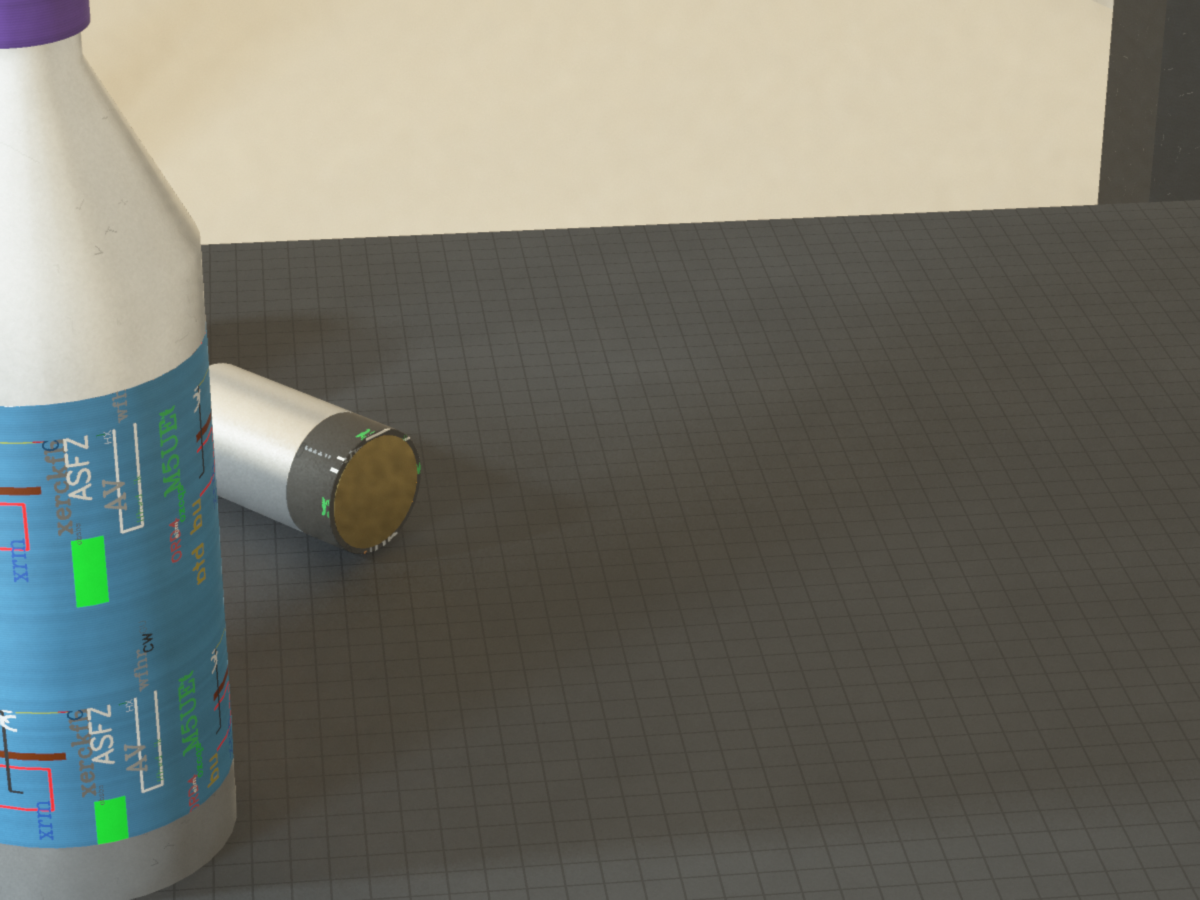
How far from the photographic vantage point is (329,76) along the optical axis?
342.0 centimetres

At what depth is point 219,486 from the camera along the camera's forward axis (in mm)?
758

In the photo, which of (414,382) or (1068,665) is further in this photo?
(414,382)

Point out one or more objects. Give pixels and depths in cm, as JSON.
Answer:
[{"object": "battery", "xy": [310, 462], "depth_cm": 73.4}]

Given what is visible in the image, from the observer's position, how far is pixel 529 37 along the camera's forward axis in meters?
3.55

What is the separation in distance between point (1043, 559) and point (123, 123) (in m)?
0.28

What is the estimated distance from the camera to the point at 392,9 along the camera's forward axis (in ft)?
11.95

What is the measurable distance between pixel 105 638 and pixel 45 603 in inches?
0.57

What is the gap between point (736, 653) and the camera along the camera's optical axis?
0.70 m

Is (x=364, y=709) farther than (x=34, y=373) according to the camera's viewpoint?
Yes

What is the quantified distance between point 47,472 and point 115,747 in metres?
0.06

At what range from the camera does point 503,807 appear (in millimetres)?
644

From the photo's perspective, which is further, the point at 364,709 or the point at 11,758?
the point at 364,709

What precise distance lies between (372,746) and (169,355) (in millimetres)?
131

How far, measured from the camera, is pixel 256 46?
3516 millimetres

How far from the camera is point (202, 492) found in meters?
0.59

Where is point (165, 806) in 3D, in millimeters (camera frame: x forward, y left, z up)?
(608, 89, -73)

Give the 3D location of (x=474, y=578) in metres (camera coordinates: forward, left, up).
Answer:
(0.736, 0.031, -0.032)
